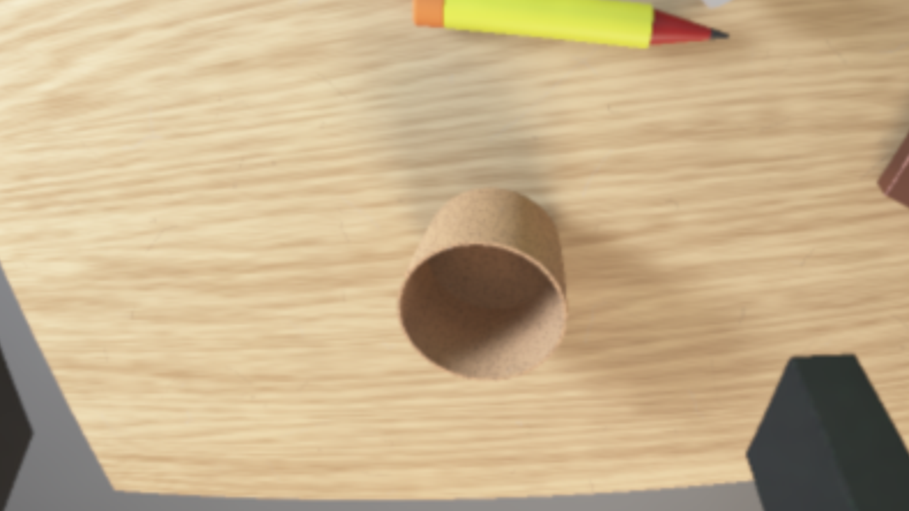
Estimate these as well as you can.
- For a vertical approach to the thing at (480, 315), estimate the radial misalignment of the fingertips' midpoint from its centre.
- 14.7 centimetres
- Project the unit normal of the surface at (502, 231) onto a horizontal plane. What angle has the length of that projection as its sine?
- 87°
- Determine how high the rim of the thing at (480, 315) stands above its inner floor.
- 4.9 centimetres
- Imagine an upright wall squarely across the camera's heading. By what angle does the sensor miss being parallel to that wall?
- 58°
